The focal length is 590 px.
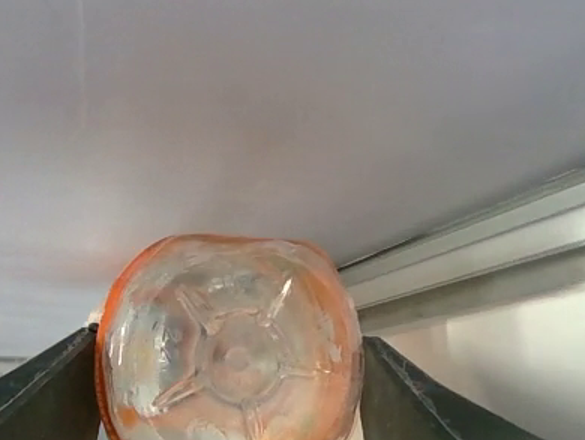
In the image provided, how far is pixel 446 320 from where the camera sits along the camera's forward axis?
0.523 feet

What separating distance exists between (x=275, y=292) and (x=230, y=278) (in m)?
0.011

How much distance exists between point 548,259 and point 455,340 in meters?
0.035

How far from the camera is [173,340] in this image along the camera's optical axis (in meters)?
0.133

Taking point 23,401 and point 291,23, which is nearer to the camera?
point 23,401

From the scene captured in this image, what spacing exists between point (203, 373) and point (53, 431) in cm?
3.8

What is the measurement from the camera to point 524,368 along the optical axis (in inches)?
5.37

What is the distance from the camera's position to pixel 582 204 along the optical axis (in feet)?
0.516

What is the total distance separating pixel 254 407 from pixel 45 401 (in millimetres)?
49

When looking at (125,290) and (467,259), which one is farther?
(467,259)

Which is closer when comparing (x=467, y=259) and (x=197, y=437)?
(x=197, y=437)

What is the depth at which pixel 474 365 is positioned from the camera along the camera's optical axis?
148 millimetres

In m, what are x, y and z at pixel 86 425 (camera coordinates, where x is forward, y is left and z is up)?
(0.124, 0.046, -0.045)

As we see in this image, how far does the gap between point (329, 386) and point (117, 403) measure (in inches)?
1.94

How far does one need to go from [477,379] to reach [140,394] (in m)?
0.082

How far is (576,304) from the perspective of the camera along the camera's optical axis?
130 millimetres

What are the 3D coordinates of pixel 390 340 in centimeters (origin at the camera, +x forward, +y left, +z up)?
(17.7, -2.9, -3.6)

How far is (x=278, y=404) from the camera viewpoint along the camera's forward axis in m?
0.134

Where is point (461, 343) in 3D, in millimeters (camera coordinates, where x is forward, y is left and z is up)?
(153, -43, -32)

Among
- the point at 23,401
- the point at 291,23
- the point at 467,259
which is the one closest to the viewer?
the point at 23,401

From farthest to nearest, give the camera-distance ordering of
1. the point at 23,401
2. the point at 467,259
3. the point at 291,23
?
the point at 467,259, the point at 291,23, the point at 23,401

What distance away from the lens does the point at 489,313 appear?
148 millimetres

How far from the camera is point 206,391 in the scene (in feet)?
0.432
